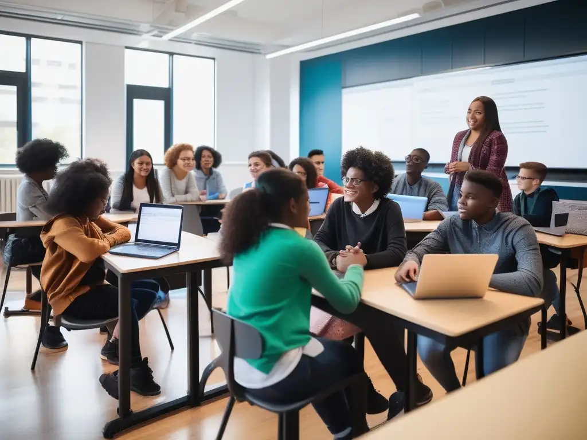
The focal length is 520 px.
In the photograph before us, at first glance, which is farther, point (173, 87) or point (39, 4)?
point (173, 87)

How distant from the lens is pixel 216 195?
18.4 feet

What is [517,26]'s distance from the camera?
6004 mm

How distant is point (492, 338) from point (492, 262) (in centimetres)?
54

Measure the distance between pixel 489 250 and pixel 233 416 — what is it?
134 cm

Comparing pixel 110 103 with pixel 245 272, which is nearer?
pixel 245 272

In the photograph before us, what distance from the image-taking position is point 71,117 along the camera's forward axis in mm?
7523

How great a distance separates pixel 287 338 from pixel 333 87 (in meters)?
7.41

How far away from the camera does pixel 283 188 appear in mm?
1661

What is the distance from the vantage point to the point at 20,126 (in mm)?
7141

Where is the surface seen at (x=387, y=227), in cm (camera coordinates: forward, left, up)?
(242, -44, -4)

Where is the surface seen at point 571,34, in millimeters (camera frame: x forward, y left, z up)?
(5523, -2943, 1971)

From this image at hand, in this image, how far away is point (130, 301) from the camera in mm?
2328

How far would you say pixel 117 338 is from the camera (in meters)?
2.82

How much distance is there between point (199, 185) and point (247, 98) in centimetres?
359

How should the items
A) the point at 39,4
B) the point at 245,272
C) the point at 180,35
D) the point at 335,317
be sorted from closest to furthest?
the point at 245,272 < the point at 335,317 < the point at 39,4 < the point at 180,35

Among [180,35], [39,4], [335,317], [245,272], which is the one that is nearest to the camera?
[245,272]

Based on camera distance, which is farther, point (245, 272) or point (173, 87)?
point (173, 87)

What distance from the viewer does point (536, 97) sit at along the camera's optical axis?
586 centimetres

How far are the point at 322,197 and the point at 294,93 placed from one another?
17.4ft

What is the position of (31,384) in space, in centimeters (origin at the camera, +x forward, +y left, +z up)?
(269, 135, -85)

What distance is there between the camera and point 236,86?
29.6 feet

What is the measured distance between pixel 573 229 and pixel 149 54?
683 cm
